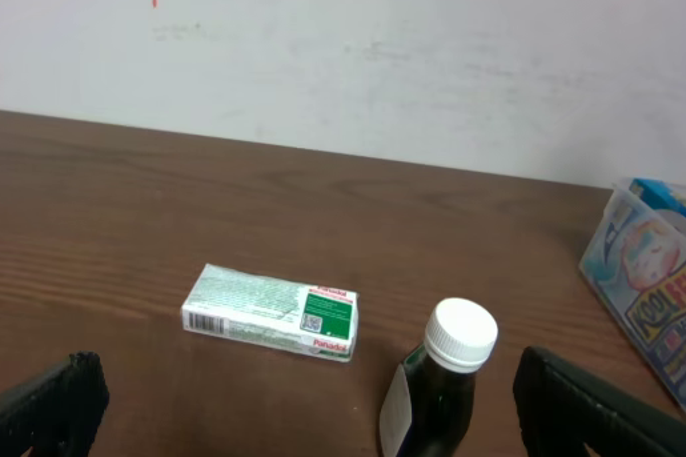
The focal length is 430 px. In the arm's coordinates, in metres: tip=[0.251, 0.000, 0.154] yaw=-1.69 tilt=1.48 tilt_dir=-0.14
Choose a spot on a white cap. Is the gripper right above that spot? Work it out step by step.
White cap: pixel (461, 333)
Where the gripper would land: below the picture
Error right in the picture ≈ 0.082 m
Error up in the picture ≈ 0.075 m
Picture right, in the arm's axes = (cos(yaw), sin(yaw)) = (cos(-1.69), sin(-1.69)) = (-0.119, -0.993)
Picture up, in the arm's axes = (-sin(yaw), cos(yaw)) = (0.993, -0.119)
Move = error right · picture right + error up · picture up = 0.082 · (-0.119, -0.993) + 0.075 · (0.993, -0.119) = (0.065, -0.090) m
New position = tip + move = (0.251, 0.000) + (0.065, -0.090) = (0.316, -0.090) m
Distance to move = √(0.065² + (-0.090)²) = 0.111 m
Lined up (within 0.02 m)? 0.111 ≥ 0.02, so no
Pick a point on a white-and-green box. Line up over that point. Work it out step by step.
White-and-green box: pixel (269, 312)
Where the gripper would land: below the picture
Error right in the picture ≈ -0.001 m
Error up in the picture ≈ 0.162 m
Picture right, in the arm's axes = (cos(yaw), sin(yaw)) = (cos(-1.69), sin(-1.69)) = (-0.119, -0.993)
Picture up, in the arm's axes = (-sin(yaw), cos(yaw)) = (0.993, -0.119)
Move = error right · picture right + error up · picture up = -0.001 · (-0.119, -0.993) + 0.162 · (0.993, -0.119) = (0.161, -0.018) m
New position = tip + move = (0.251, 0.000) + (0.161, -0.018) = (0.412, -0.018) m
Distance to move = √(0.161² + (-0.018)²) = 0.162 m
Lined up before moving (within 0.02 m)? 0.162 ≥ 0.02, so no
